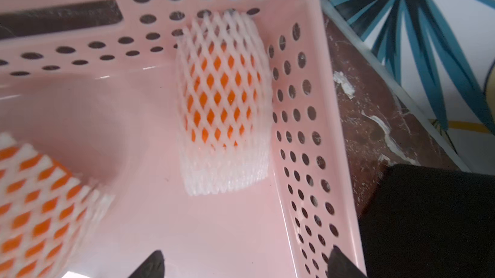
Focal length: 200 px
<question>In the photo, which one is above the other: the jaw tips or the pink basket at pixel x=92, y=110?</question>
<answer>the pink basket at pixel x=92, y=110</answer>
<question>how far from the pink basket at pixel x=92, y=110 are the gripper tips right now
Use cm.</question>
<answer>13.7 centimeters</answer>
